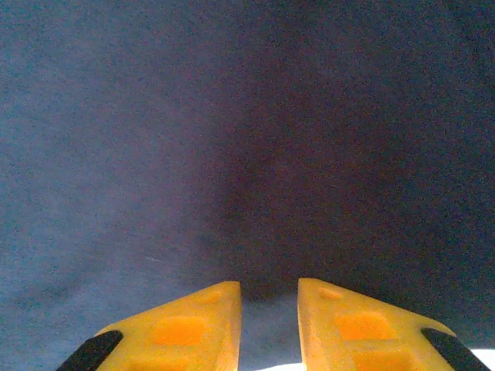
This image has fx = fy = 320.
Given the wrist camera frame, should the end effector be moved up or down to point directly at the dark grey cloth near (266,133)? Up.
How far must the end effector move forward until its tips are level with the dark grey cloth? Measure in centimeters. ~1.7 cm.
